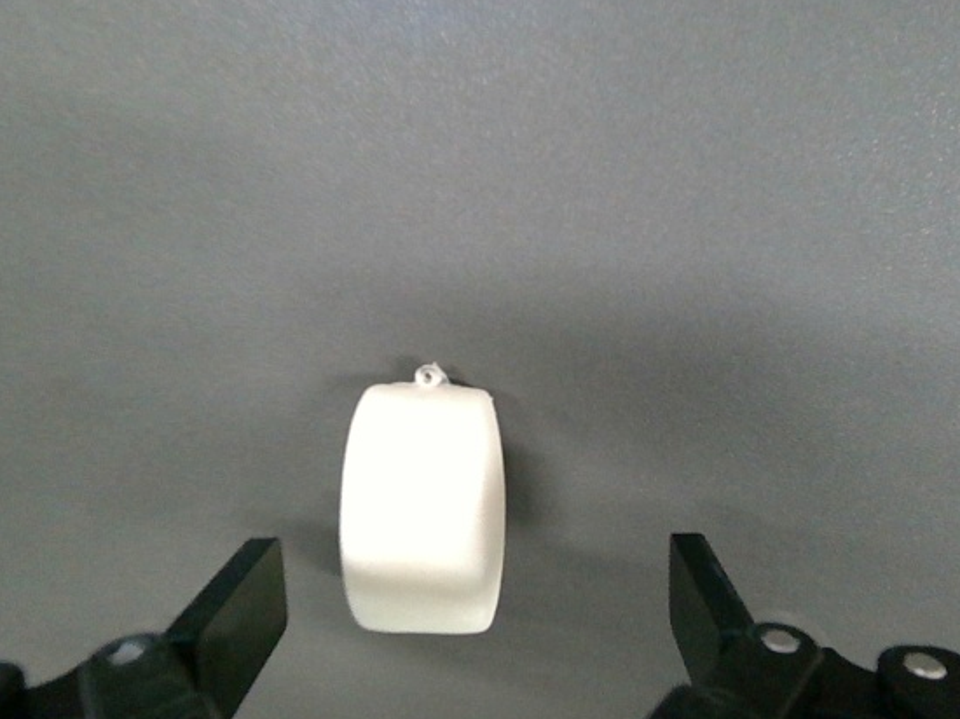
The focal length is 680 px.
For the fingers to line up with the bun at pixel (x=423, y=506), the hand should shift 1.2 cm left.
